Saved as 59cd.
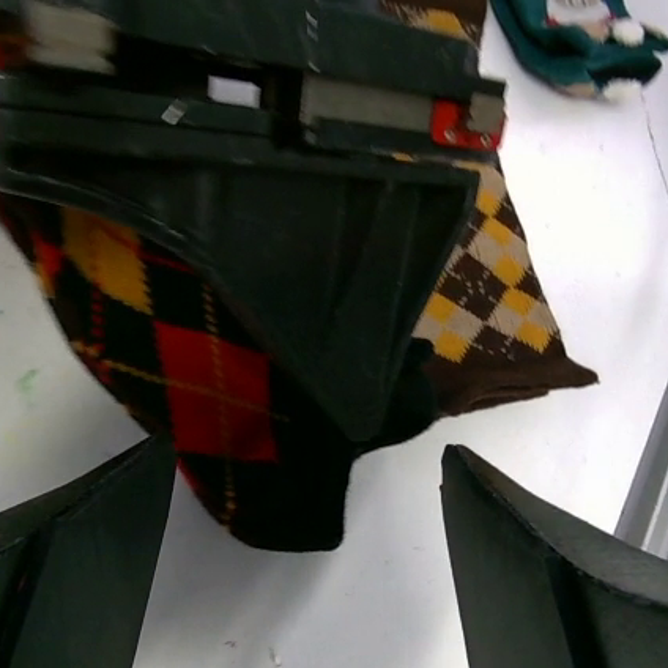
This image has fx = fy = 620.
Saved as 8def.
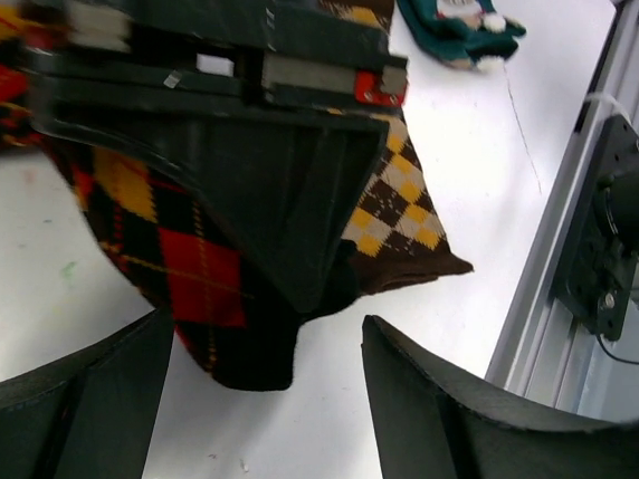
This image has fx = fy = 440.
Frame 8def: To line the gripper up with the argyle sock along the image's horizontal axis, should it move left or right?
right
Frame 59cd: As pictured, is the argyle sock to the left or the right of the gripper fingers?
right
